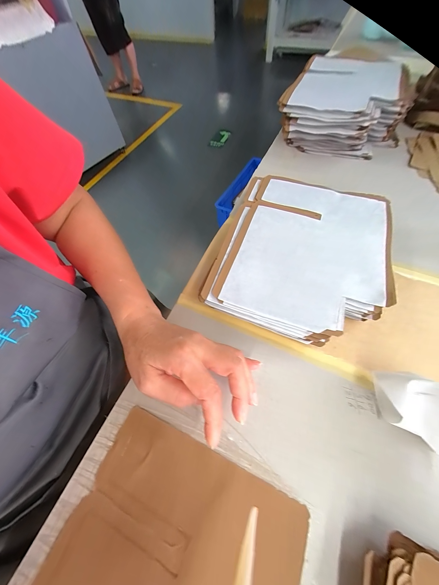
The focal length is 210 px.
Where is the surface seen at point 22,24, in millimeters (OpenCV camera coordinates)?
(-916, -1246, 962)

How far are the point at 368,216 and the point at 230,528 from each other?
0.389m

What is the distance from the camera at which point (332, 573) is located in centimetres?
16.7

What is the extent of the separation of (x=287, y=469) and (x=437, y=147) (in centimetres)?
60.8

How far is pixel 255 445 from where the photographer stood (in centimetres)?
20.9

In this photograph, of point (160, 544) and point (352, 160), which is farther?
point (352, 160)

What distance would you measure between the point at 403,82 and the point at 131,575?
0.878m

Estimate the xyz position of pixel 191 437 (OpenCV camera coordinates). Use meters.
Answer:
(-0.029, 0.149, 0.214)

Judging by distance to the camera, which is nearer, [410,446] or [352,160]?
[410,446]

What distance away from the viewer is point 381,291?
0.800ft

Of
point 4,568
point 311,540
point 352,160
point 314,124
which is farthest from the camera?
point 352,160

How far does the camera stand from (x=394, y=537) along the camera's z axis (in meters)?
0.166

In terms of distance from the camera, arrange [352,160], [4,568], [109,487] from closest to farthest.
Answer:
[109,487]
[4,568]
[352,160]

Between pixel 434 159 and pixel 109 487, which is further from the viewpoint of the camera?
pixel 434 159

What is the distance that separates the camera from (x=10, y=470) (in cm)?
20.8

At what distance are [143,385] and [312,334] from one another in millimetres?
177

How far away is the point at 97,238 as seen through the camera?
273mm

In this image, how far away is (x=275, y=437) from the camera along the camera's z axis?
0.696 feet

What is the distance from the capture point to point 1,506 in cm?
21.3

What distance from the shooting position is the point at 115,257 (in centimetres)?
27.1

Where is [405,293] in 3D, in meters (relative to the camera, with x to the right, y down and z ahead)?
(0.249, 0.002, 0.277)

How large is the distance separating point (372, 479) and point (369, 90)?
0.690 m

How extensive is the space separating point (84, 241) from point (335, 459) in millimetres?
367
